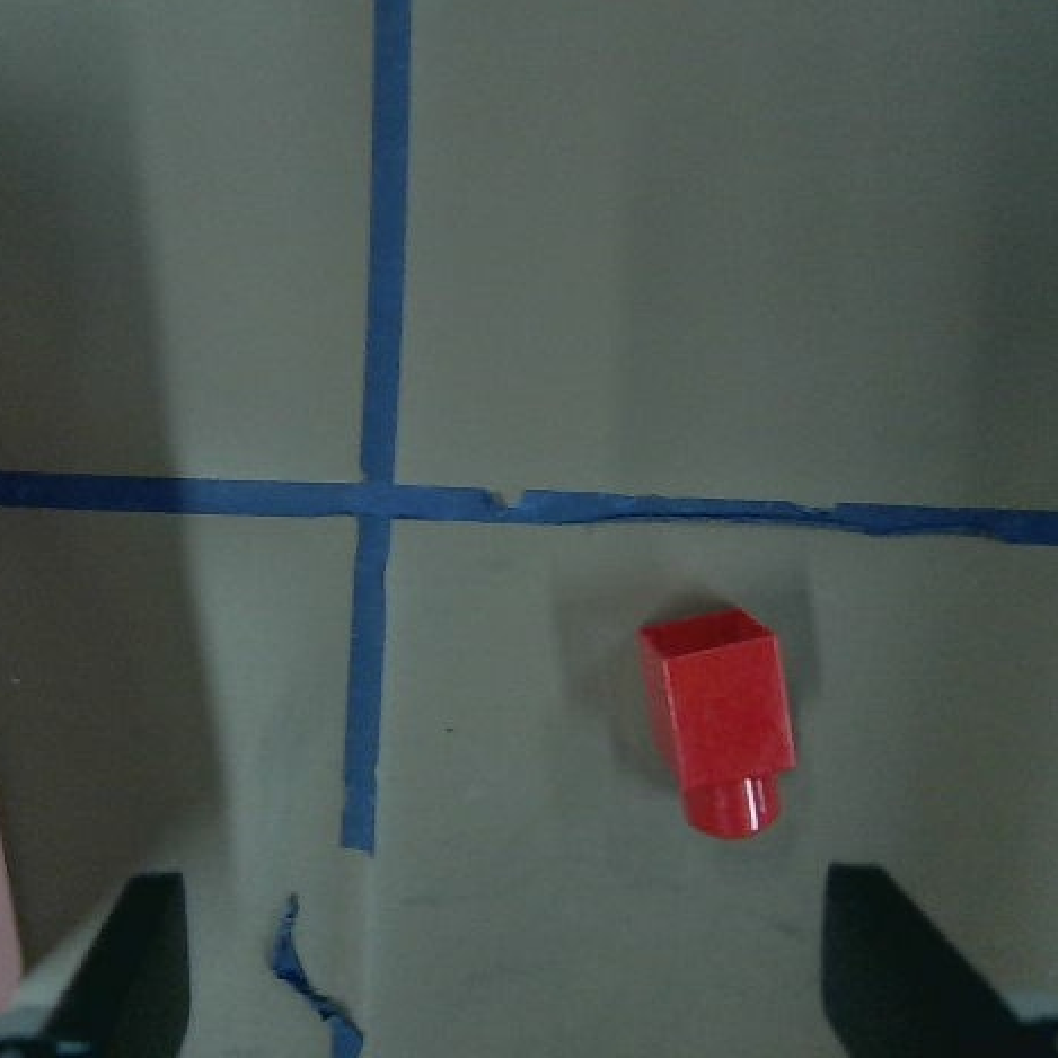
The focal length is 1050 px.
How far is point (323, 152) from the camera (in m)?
0.286
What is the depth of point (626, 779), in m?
0.308
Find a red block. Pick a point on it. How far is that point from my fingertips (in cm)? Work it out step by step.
Where the fingertips would meet: pixel (499, 894), depth ≈ 16.0 cm
Red block: pixel (711, 664), depth ≈ 27.2 cm
Ahead = object depth - fingertip depth = 27.2 - 16.0 = 11.2 cm
Right of the fingertips ≈ 6.3 cm
Down from the fingertips ≈ -1.9 cm
Distance = sqrt(ahead^2 + right^2 + down^2) = sqrt(11.2^2 + 6.3^2 + (-1.9)^2) = 13.0 cm
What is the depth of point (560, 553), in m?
0.300
